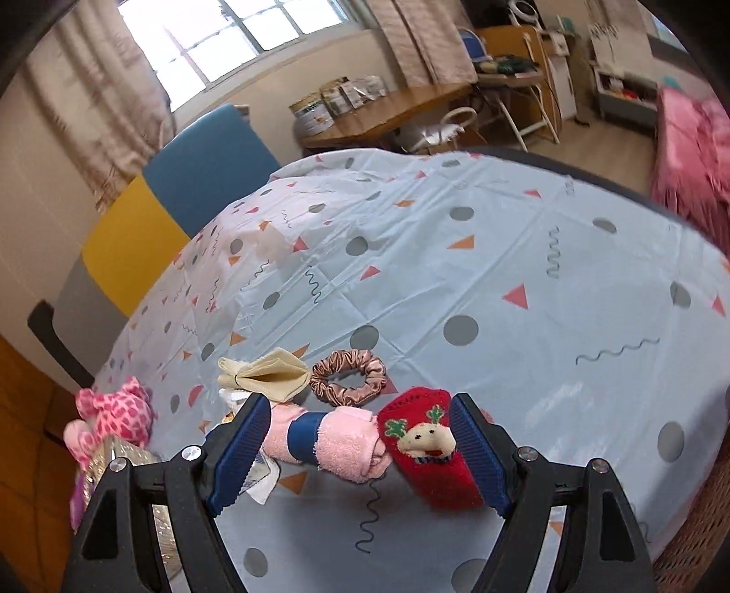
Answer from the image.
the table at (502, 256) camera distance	10.0 inches
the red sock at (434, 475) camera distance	6.0 inches
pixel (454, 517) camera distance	5.7 inches
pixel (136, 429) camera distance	12.1 inches
